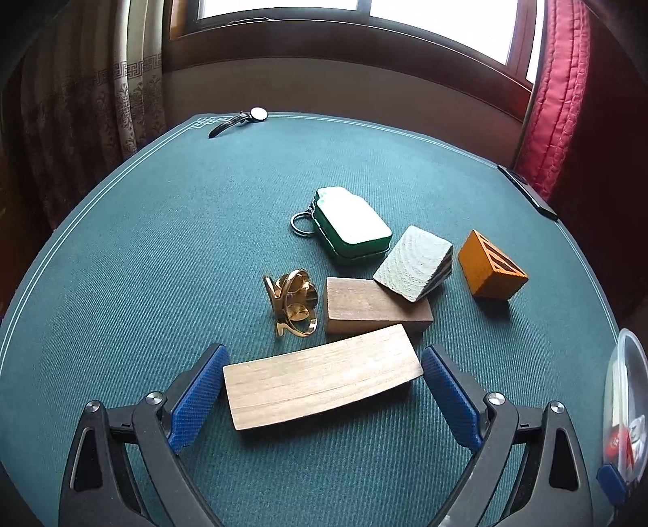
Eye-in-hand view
**Could you check if the point at 392,378 is closer to the camera than 5 centimetres?
A: No
B: Yes**
A

**Work out which of the wooden plank near 319,383 and the counter near 161,243 is closer to the camera.
A: the wooden plank
B: the counter**
A

**Guess how far the point at 397,114 is from the lens.
A: 29.1 centimetres
B: 52.0 centimetres**
B

**What's the camera depth reading for the point at 309,414?
A: 4.1 centimetres
B: 8.9 centimetres**
B

**Range to the point at 254,462?
A: 8.5 centimetres
B: 4.0 centimetres**
A

**In this photo, does the point at 195,108 lie less than 30 centimetres from the point the shot was taken from?
A: Yes
B: No**
B

